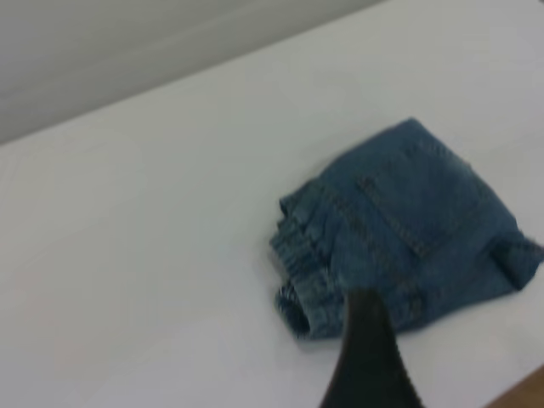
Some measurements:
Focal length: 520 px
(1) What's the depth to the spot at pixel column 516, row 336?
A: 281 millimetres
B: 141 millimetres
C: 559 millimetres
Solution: C
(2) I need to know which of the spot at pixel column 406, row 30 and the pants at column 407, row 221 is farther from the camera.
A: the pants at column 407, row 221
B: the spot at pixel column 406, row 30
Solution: B
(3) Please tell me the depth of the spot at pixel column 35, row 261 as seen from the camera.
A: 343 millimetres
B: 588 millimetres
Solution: B
